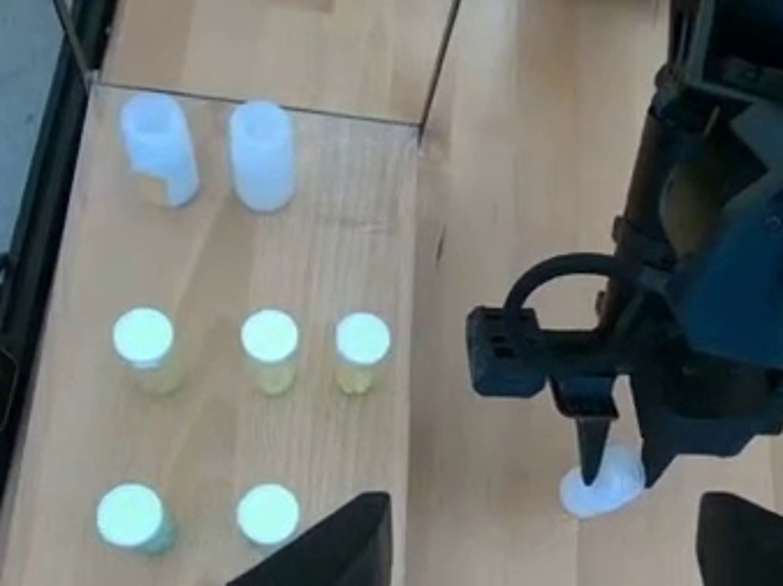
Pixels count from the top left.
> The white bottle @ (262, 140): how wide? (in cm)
3.4
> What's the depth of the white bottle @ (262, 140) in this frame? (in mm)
388
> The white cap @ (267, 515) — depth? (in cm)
33.2
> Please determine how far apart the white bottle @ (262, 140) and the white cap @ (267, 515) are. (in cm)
19.6
